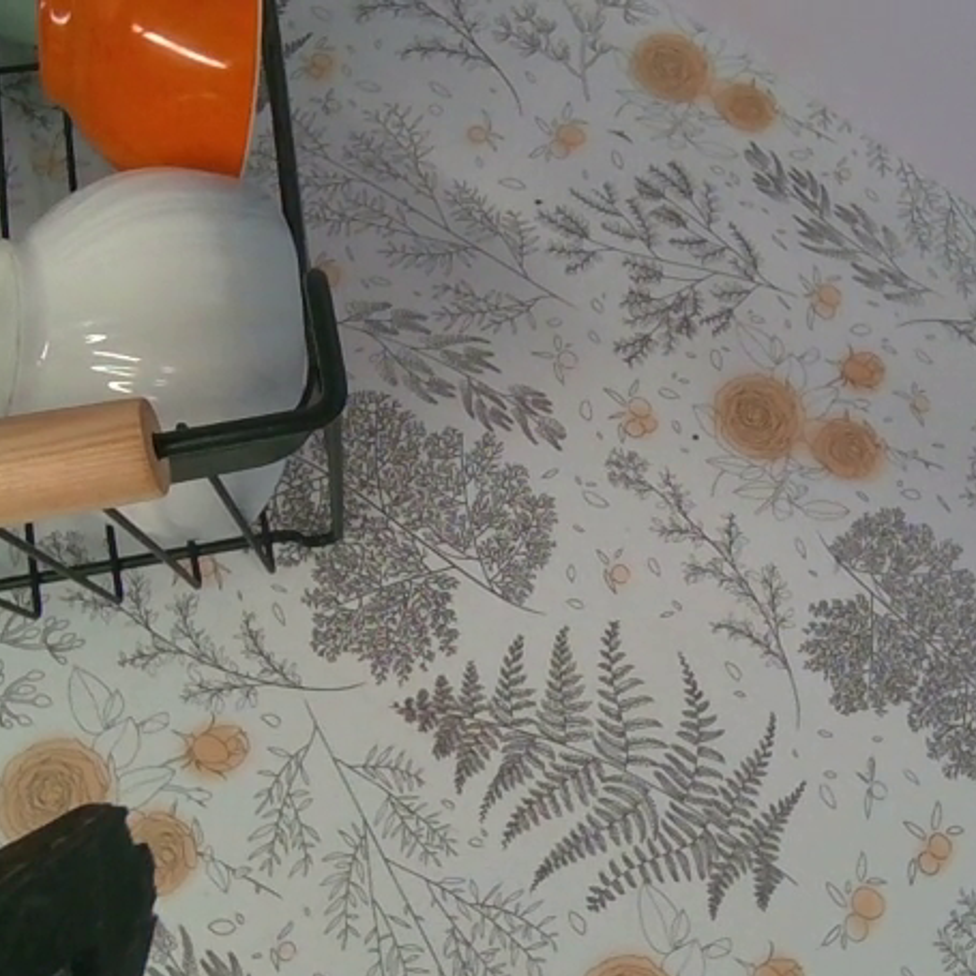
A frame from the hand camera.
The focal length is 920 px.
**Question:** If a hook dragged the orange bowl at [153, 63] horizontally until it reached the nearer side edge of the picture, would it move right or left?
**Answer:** left

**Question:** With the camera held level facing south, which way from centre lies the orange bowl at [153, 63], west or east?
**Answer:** east

